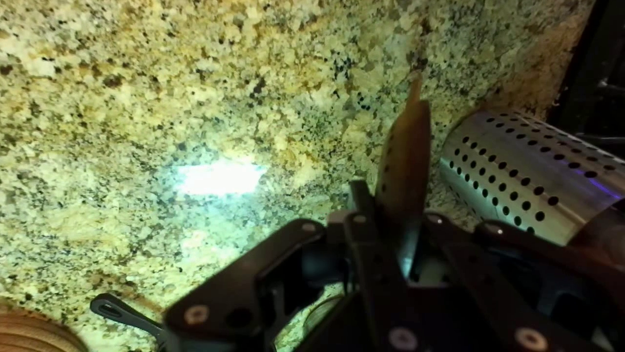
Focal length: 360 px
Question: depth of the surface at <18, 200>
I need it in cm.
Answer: 34.7cm.

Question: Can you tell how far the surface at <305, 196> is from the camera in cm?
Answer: 40.8cm.

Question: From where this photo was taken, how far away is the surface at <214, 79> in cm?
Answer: 33.0cm.

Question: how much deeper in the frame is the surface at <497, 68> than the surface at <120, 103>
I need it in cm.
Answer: 5.7cm.

